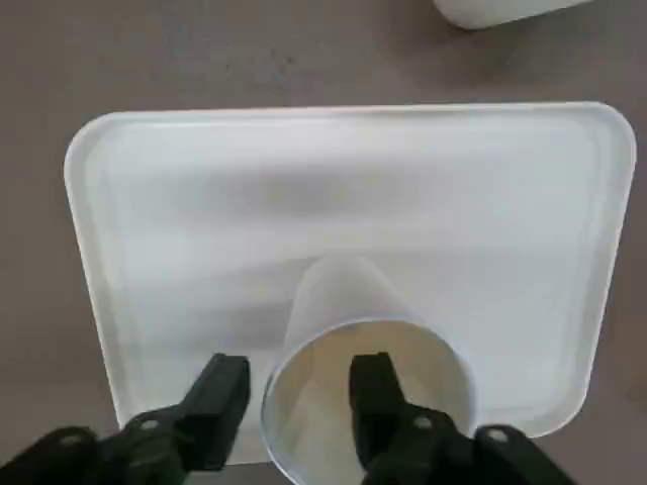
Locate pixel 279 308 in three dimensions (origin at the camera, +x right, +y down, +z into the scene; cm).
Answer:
(-2.8, 3.7, 23.4)

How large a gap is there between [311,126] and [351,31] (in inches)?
2.01

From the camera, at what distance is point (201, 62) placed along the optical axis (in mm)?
196

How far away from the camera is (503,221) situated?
9.03 inches

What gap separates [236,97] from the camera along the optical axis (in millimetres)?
202

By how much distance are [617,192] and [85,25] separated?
0.980ft

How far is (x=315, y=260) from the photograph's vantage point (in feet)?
0.747

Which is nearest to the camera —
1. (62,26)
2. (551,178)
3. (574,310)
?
(62,26)

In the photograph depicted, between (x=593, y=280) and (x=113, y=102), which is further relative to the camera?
(x=593, y=280)

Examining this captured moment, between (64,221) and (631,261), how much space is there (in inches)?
13.42

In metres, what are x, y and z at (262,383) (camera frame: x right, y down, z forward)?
(-0.041, 0.087, 0.248)

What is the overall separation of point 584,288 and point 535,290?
3.2cm

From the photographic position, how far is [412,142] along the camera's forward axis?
213mm

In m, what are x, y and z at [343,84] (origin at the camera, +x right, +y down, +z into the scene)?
(0.009, -0.085, 0.204)

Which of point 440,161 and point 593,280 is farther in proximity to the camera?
point 593,280

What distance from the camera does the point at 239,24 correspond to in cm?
19.3

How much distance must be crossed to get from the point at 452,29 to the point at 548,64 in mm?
57

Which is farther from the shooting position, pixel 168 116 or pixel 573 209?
pixel 573 209

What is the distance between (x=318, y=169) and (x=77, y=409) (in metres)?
0.216

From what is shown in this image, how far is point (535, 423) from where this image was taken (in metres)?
0.273

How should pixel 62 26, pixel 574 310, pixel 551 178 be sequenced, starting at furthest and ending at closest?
1. pixel 574 310
2. pixel 551 178
3. pixel 62 26

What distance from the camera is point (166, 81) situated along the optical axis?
0.649 ft

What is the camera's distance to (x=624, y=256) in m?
0.245
